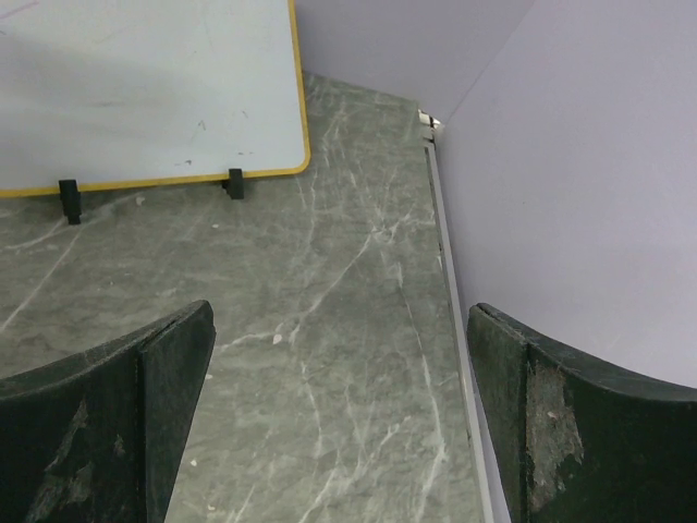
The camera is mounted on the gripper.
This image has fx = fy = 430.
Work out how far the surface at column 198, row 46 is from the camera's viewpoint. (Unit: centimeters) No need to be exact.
42 cm, roughly.
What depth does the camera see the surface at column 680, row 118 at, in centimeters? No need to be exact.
Maybe 31 cm.
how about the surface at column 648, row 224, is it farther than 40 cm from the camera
No
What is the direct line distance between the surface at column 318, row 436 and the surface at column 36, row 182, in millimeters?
It's about 329 mm.
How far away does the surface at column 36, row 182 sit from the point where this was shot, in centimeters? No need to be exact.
Roughly 36 cm.
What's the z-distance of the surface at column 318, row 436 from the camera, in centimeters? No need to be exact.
Estimated at 38 cm.
